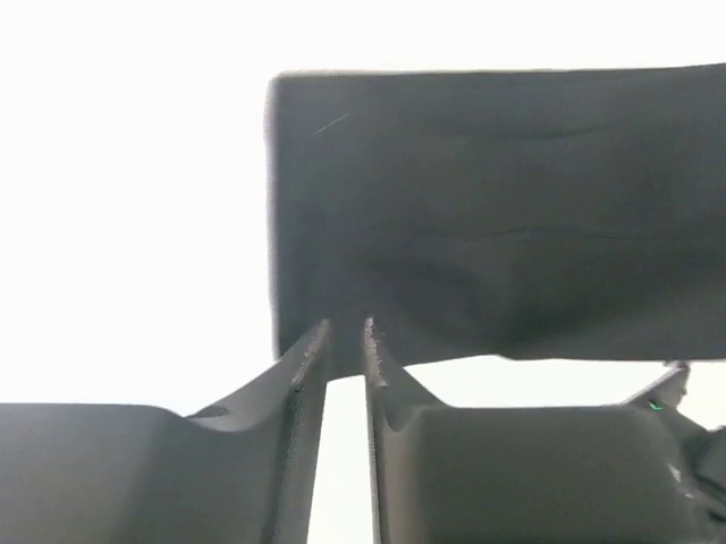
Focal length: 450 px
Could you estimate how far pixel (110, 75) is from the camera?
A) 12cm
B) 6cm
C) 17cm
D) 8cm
C
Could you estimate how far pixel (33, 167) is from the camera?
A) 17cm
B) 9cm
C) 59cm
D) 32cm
A
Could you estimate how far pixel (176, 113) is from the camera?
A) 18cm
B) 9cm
A
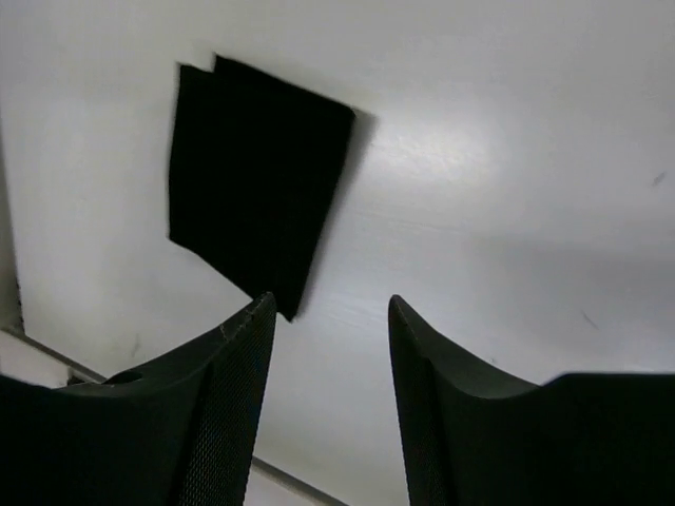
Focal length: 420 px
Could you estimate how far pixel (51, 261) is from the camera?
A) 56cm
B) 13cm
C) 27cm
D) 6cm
A
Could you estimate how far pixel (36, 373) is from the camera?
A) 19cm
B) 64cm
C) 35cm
B
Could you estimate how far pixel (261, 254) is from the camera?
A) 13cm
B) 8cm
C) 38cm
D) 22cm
C
